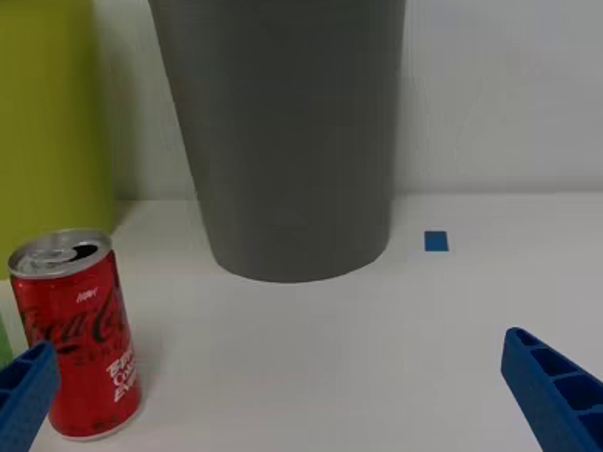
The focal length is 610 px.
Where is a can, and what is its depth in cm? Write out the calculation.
Pixel: (76, 335)
Opposite edges: (55, 231), (96, 437)
Apparent size = √((96 − 55)² + (437 − 231)²) = 210 px
Physical size ≈ 11.3 cm
Distance = focal length × physical size ÷ apparent size = 610 × 11.3 ÷ 210 = 32.8 cm
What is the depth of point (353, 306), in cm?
43.1
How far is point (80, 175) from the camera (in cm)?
52.3
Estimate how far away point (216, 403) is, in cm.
34.9
